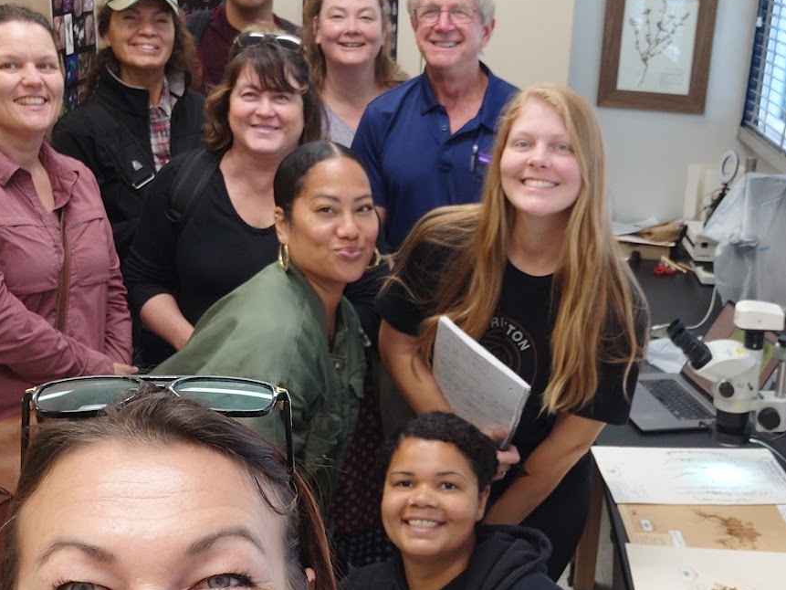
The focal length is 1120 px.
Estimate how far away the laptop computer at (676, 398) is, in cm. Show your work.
Edge pixels: (629, 412), (714, 412)
Real size: about 23.1 cm
Apparent size = 714 - 629 = 85 px
Distance = focal length * real size / apparent size = 1120 * 23.1 / 85 = 304.4 cm
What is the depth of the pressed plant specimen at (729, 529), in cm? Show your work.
Edge pixels: (697, 515), (759, 530)
Real size: about 13.4 cm
Apparent size = sqrt((759 - 697)^2 + (530 - 515)^2) = 64 px
Distance = focal length * real size / apparent size = 1120 * 13.4 / 64 = 234.5 cm
